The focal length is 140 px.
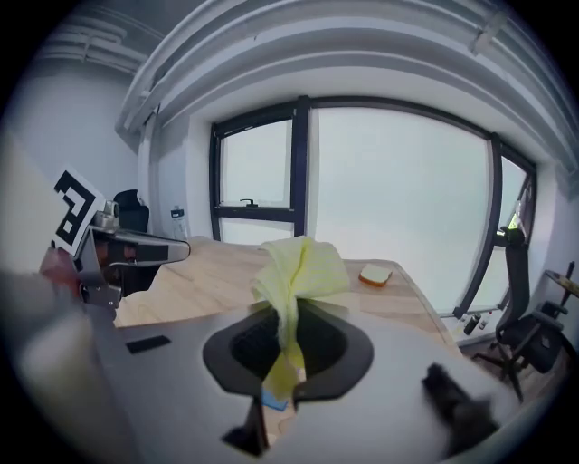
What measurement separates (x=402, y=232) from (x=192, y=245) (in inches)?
57.50

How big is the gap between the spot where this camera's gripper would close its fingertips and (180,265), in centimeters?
65.2

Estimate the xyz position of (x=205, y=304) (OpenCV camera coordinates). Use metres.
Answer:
(-0.245, 0.206, 0.320)

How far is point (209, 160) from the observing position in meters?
1.144

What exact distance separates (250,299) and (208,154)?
55.86 inches

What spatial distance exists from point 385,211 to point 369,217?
12.6cm

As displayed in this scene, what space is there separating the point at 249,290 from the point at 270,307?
1.221 feet

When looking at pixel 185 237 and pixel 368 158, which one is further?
pixel 368 158

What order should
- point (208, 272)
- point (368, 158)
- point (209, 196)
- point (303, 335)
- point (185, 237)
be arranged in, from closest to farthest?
point (303, 335)
point (208, 272)
point (185, 237)
point (368, 158)
point (209, 196)

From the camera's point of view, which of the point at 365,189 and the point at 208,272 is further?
the point at 365,189

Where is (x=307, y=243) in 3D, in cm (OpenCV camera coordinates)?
(1.3, 1.0, 11.7)

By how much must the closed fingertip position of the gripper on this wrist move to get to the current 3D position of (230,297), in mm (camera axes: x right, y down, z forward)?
(-179, 144, 258)

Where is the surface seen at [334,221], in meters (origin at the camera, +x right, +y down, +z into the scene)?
(0.315, -0.078, 0.997)

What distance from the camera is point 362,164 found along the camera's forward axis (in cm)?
84.4

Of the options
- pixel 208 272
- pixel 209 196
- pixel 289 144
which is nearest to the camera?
pixel 208 272

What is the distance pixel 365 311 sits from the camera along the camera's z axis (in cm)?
31.4

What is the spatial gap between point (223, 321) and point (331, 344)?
6.2 centimetres

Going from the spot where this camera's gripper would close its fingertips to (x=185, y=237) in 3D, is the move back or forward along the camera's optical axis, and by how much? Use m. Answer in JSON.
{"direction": "forward", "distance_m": 0.534}

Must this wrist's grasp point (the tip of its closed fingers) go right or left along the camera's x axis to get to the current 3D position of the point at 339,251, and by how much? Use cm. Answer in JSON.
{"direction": "right", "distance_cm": 37.8}

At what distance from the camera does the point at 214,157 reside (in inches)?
45.43

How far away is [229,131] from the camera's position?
1.063 m

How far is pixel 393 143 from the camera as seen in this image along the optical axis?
0.733 meters

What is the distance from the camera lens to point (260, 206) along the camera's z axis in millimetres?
1172

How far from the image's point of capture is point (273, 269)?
0.327ft

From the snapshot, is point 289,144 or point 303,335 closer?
point 303,335

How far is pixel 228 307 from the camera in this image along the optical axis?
324 mm

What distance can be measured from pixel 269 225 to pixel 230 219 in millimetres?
444
